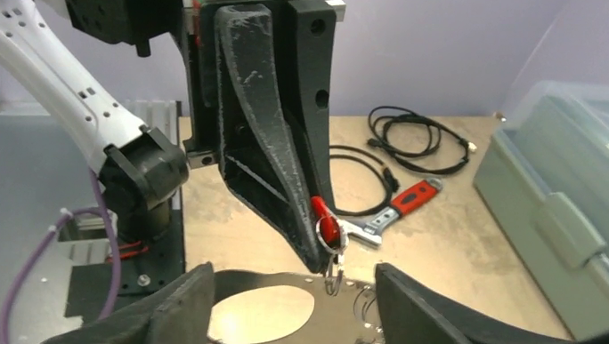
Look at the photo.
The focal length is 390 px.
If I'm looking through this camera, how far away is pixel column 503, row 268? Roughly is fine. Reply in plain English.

The distance between the lens and pixel column 503, row 268 is 58 centimetres.

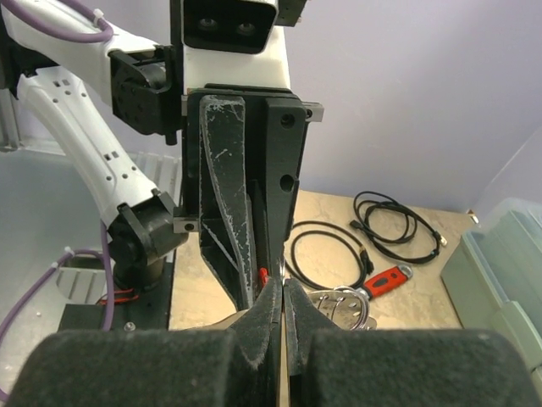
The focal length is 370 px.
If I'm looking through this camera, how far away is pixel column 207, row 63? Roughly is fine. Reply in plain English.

The distance between the lens and pixel column 207, row 63 is 20 centimetres.

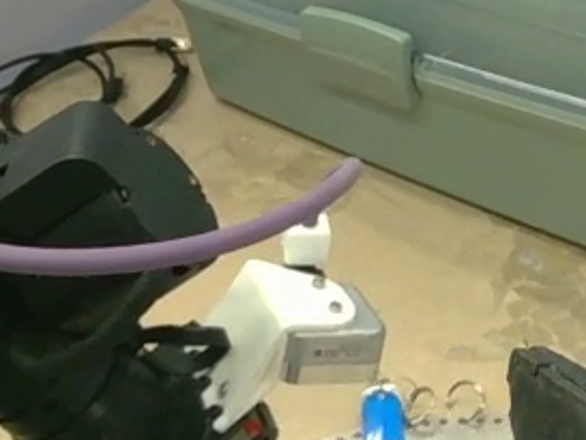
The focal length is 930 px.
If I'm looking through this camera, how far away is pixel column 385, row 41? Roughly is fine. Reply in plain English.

The distance between the lens and pixel column 385, row 41 is 59 centimetres.

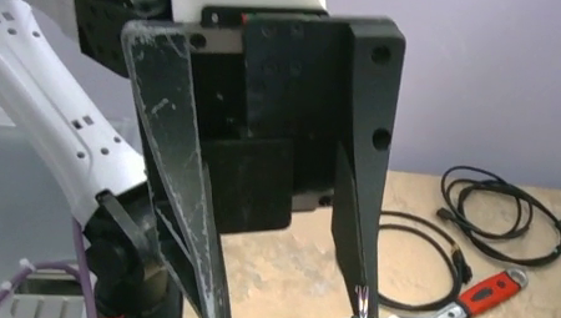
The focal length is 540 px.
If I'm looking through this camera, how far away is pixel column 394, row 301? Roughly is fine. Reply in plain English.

The distance between the lens and pixel column 394, row 301 is 62 centimetres.

